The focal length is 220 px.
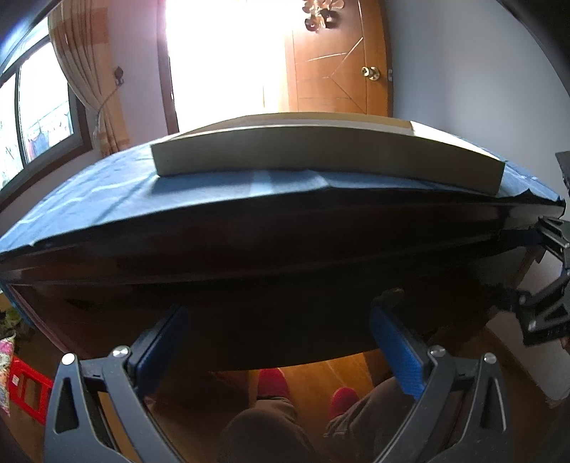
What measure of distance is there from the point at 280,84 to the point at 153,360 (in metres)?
1.640

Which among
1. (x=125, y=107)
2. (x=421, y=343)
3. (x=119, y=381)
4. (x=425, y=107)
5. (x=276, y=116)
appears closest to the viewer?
(x=119, y=381)

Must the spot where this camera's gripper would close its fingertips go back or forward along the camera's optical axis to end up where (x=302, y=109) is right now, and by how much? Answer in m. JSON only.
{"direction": "forward", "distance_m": 1.043}

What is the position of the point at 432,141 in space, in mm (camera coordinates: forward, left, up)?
(99, -94, 63)

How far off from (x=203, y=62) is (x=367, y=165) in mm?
1706

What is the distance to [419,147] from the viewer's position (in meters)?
0.104

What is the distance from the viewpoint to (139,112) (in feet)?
3.155

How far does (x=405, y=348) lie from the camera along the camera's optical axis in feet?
0.231

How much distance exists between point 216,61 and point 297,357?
179.2 cm

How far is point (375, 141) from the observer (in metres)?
0.110

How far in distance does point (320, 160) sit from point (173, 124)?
1419mm

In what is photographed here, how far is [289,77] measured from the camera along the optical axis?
1.121 metres

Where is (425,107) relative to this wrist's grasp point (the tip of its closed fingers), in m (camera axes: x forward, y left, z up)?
(0.390, -0.501, 0.505)

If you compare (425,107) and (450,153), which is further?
(425,107)

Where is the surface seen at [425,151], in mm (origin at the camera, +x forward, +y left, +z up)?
(105, -90, 57)

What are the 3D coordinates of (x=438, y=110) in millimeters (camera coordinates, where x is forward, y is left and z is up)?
(473, -515, 434)

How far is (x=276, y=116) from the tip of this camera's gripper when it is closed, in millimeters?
301

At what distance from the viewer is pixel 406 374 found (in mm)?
66

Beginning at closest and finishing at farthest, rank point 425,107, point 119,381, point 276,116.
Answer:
point 119,381
point 276,116
point 425,107

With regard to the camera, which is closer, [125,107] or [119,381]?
[119,381]

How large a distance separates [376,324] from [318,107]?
127.1 centimetres

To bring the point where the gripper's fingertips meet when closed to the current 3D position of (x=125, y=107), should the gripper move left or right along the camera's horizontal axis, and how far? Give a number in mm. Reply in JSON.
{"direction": "left", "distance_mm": 951}

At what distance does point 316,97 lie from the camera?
1.030 meters

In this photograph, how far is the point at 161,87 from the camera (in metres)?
0.944

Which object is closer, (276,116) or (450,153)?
(450,153)

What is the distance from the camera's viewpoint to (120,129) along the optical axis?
0.917m
